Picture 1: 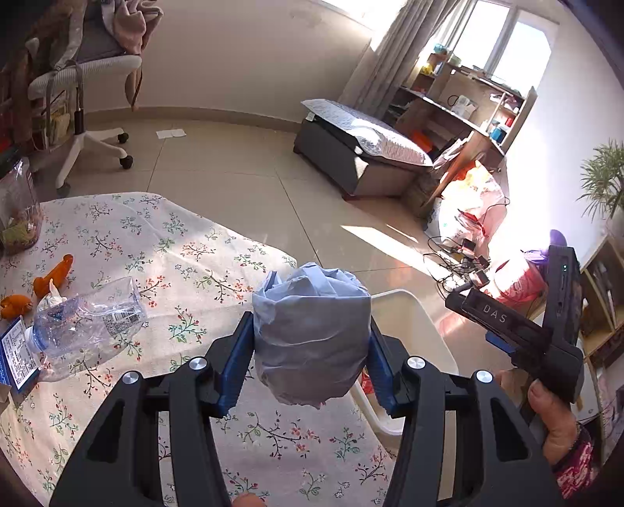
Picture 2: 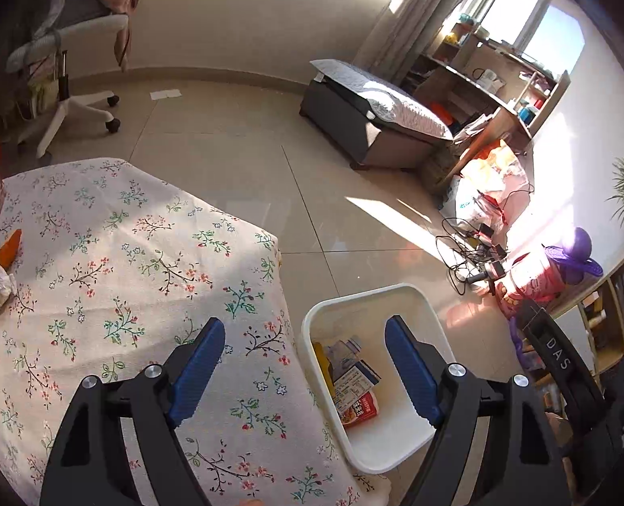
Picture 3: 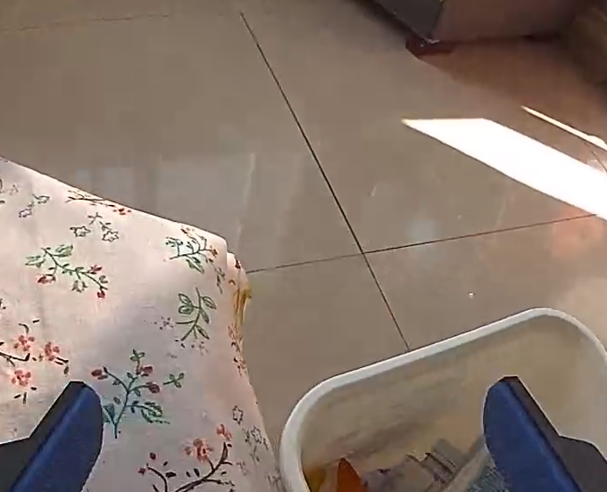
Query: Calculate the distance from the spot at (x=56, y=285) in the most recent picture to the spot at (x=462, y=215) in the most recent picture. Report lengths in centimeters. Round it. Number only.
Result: 62
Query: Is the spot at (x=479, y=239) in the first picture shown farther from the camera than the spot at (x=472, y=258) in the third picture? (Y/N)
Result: Y
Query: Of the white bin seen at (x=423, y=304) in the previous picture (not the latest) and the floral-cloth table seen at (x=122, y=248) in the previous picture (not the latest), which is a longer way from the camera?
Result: white bin
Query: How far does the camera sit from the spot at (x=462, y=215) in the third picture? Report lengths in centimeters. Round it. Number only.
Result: 77
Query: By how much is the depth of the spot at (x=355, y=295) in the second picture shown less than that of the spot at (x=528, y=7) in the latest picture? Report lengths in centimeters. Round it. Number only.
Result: 76
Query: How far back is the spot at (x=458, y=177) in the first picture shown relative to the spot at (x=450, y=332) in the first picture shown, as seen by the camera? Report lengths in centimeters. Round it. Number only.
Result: 38
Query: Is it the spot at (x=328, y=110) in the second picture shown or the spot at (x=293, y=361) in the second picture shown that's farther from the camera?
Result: spot at (x=328, y=110) in the second picture shown
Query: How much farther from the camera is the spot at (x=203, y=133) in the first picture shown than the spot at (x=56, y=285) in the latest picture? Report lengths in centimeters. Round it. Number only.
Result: 96
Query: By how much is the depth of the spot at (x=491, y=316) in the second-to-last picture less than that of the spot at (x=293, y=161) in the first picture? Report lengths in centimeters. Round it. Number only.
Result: 44
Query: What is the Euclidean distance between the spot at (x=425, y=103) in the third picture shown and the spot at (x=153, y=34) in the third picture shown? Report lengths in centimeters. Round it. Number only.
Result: 50
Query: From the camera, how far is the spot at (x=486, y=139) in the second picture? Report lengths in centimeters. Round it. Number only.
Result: 97
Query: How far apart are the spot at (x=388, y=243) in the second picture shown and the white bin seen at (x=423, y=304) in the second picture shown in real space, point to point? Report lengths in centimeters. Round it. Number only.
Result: 51
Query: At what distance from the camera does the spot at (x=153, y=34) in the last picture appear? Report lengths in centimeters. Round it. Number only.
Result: 91
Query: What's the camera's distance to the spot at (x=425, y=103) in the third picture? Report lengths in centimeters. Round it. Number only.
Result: 93
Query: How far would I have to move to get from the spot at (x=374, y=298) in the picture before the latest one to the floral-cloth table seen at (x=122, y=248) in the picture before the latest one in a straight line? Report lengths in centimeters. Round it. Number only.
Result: 33
